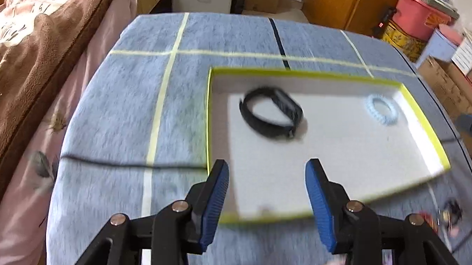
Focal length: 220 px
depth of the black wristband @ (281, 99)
8.9 in.
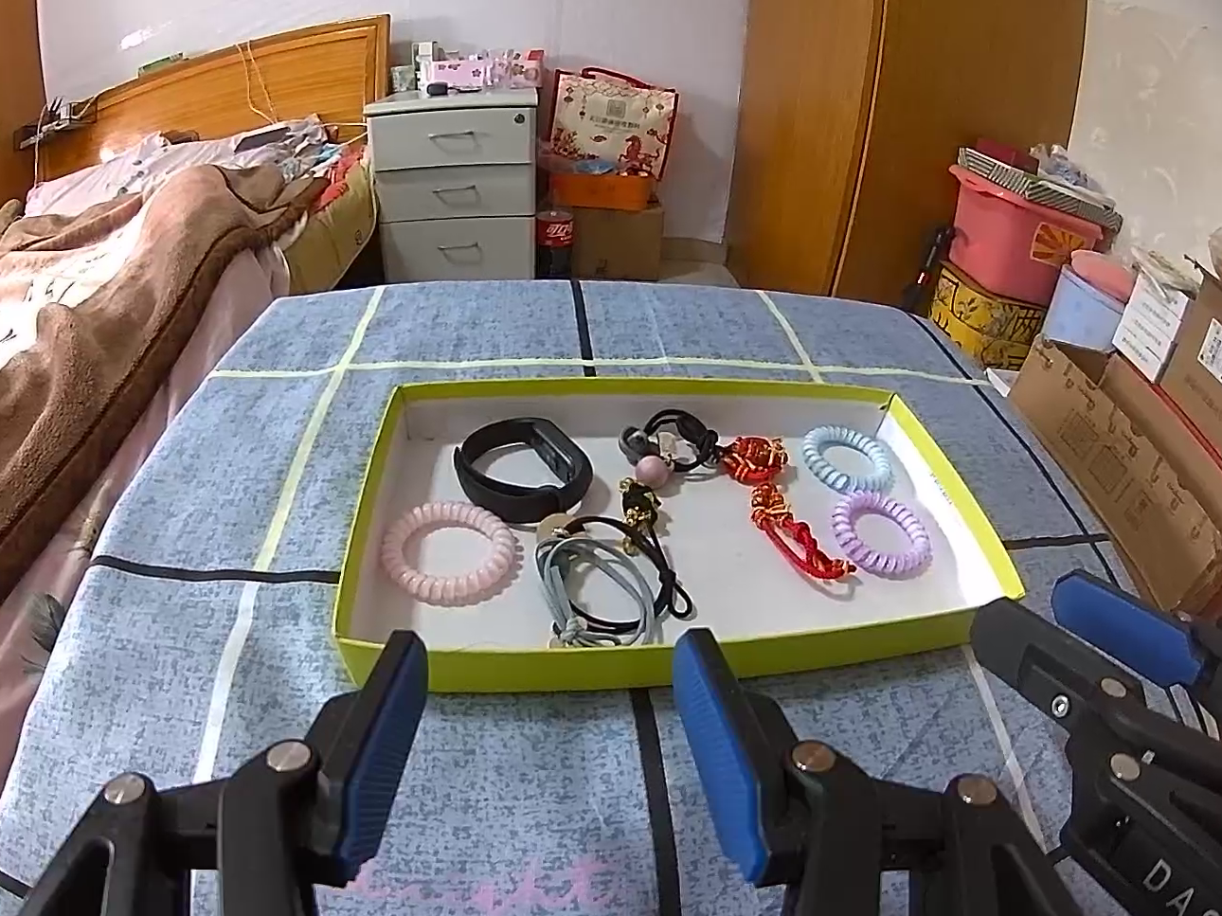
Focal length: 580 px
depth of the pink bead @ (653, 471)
10.4 in.
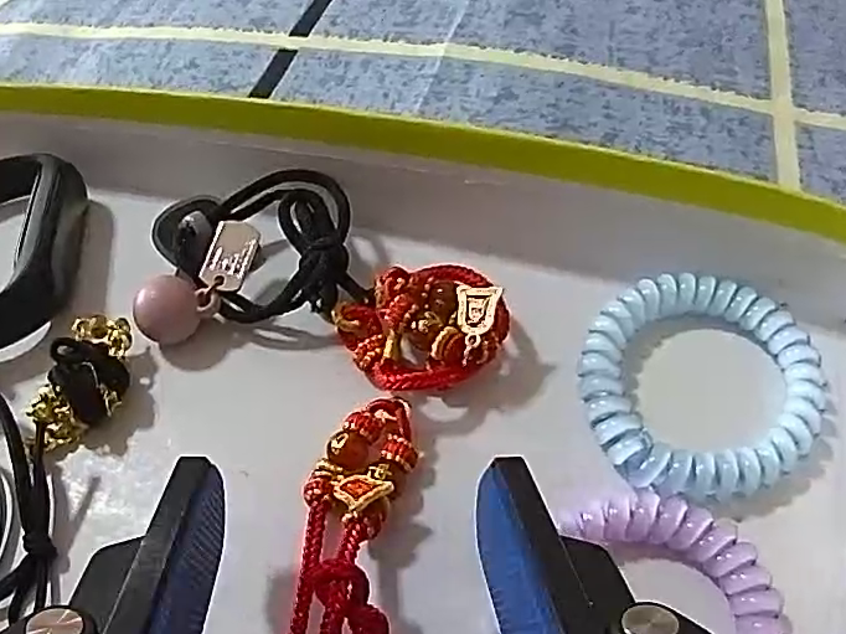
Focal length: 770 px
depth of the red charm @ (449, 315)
5.9 in.
